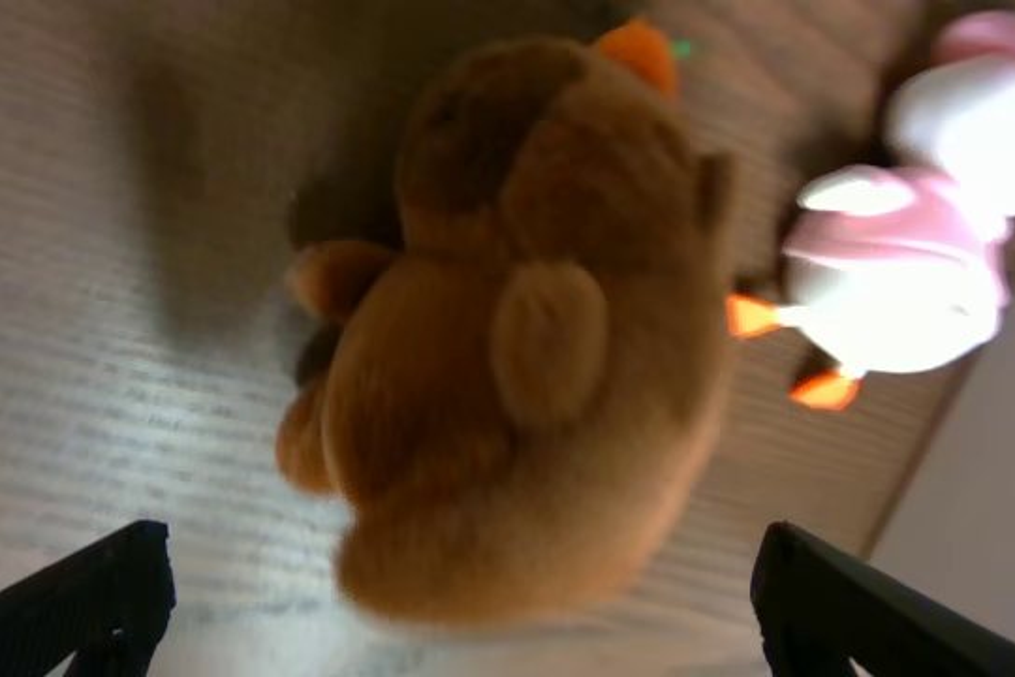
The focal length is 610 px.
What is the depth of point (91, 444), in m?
0.158
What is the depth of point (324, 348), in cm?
16.8
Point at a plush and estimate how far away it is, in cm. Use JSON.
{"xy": [506, 420], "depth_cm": 9.5}
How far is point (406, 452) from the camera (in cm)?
10.4
